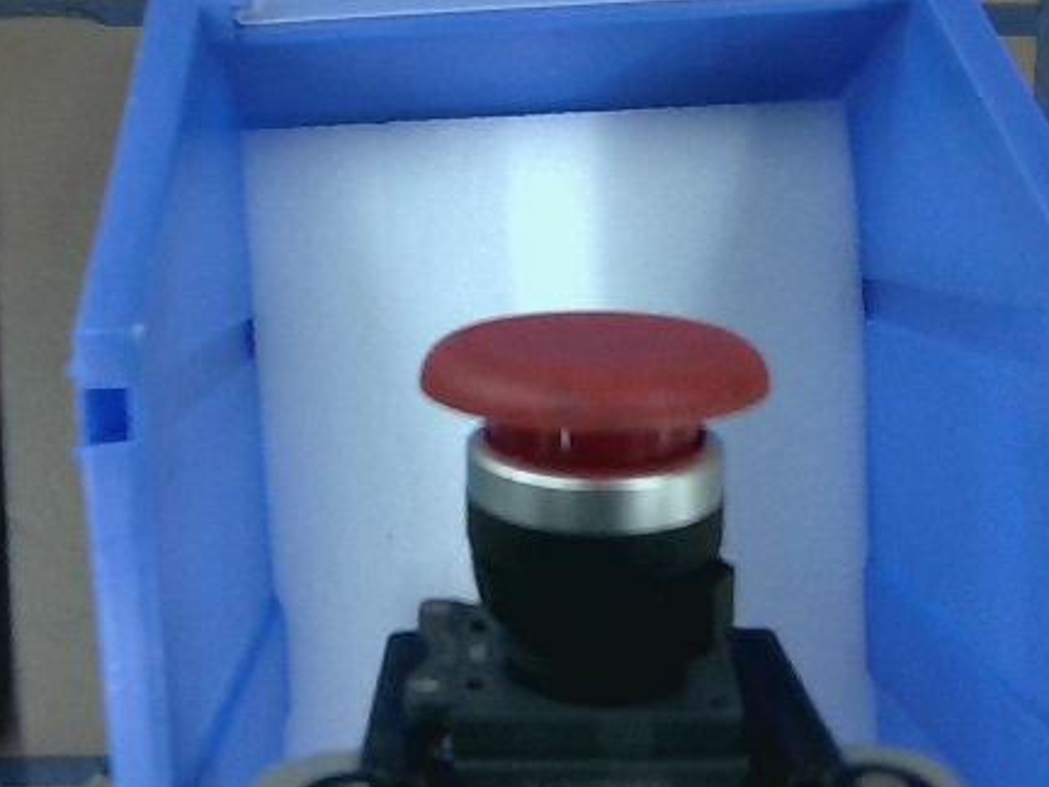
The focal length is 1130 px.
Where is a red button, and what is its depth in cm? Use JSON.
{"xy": [576, 389], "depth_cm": 13.6}
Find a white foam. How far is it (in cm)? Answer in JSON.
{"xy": [399, 231], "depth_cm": 31.8}
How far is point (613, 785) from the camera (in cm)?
12.1
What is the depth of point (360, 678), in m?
0.33
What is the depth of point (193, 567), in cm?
24.4
